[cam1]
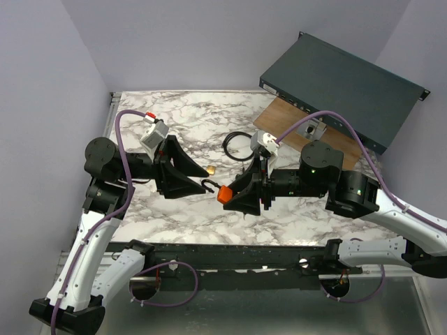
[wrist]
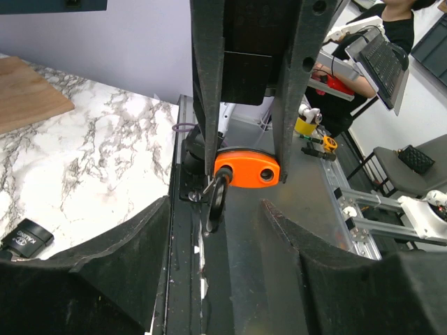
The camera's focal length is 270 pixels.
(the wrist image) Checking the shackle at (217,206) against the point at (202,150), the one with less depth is the shackle at (217,206).
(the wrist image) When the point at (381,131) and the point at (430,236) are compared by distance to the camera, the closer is the point at (430,236).
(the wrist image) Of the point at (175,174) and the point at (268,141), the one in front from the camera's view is the point at (175,174).
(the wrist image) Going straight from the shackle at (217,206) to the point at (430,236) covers 966 mm.
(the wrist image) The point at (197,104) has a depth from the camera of 220 mm.
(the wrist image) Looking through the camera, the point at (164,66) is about 808 mm away.
